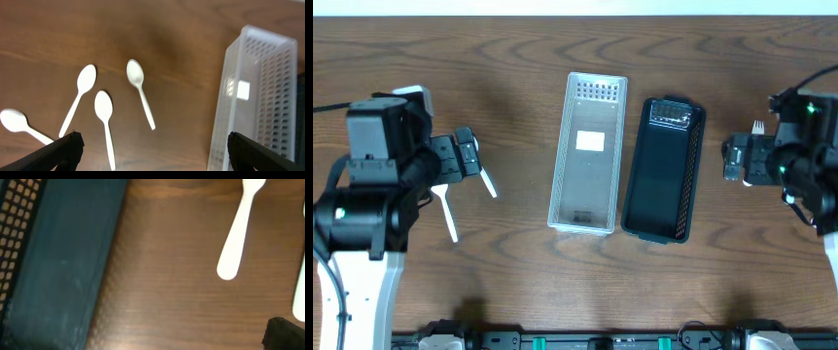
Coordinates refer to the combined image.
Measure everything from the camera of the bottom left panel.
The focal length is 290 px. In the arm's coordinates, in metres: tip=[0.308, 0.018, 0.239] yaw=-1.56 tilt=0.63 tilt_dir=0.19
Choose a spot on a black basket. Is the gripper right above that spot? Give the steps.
Black basket: pixel (54, 249)
Going straight down, the gripper lands at: (152, 301)
Offset right in the picture ~ -0.117 m
Offset up in the picture ~ 0.060 m
Picture right, in the arm's axes = (cos(yaw), sin(yaw)) = (cos(-1.56), sin(-1.56)) = (0.011, -1.000)
Picture up, in the arm's axes = (-sin(yaw), cos(yaw)) = (1.000, 0.011)
Move = offset right * picture right + offset up * picture up = -0.117 * (0.011, -1.000) + 0.060 * (1.000, 0.011) = (0.059, 0.118) m
Target = tip + move = (0.308, 0.018) + (0.059, 0.118) = (0.367, 0.136) m
Length of the move = sqrt(0.059**2 + 0.118**2) = 0.132 m
Lined up (within 0.02 m)? 0.132 >= 0.02, so no
